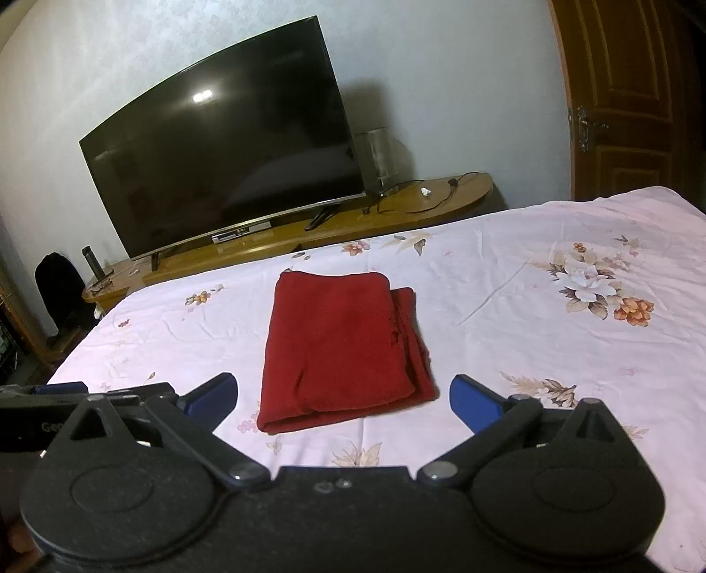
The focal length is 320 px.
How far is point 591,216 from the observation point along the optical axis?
603mm

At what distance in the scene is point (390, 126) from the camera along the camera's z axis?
121.0cm

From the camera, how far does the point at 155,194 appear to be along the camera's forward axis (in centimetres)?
118.8

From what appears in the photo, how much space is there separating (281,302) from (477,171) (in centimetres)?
112.9

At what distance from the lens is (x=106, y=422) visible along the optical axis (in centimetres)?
6.4

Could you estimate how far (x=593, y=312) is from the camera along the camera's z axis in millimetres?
400

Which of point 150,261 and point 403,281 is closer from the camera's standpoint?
point 403,281

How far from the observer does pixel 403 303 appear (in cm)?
52.7

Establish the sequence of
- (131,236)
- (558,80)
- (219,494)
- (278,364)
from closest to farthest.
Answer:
(219,494) → (278,364) → (558,80) → (131,236)

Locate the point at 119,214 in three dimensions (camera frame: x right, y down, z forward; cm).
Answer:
(-105.4, -39.7, 125.2)

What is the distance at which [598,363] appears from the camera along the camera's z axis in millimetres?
329

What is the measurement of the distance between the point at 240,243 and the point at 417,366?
3.405 feet

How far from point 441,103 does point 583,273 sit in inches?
39.08

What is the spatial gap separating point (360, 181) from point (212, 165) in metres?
0.565

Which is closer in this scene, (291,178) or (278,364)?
(278,364)

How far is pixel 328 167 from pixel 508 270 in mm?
775

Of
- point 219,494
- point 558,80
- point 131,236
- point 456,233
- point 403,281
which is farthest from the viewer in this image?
point 131,236

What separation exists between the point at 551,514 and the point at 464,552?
0.059ft

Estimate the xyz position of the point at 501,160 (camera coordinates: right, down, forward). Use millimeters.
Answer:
(687, -602, 1224)

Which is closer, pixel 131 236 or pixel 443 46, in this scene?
pixel 443 46

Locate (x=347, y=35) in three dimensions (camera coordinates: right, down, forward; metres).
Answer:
(0.015, -1.046, 0.994)

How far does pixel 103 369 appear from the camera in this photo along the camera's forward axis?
0.593 m

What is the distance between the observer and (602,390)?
0.296 meters
